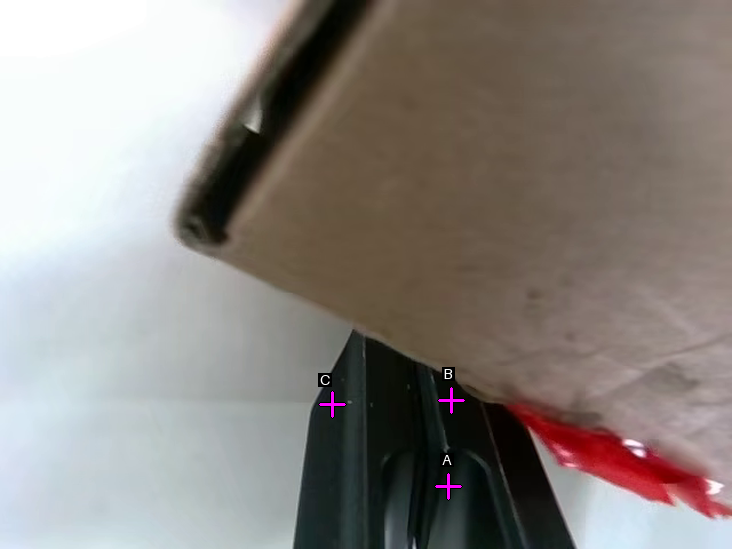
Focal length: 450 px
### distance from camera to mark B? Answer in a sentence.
Along the camera's viewing axis, mark B is 6.3 centimeters out.

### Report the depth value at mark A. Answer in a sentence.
The depth of mark A is 6.1 centimeters.

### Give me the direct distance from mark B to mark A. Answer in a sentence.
The distance of mark B from mark A is about 1.1 centimeters.

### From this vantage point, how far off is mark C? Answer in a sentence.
Mark C is at a depth of 6.6 centimeters.

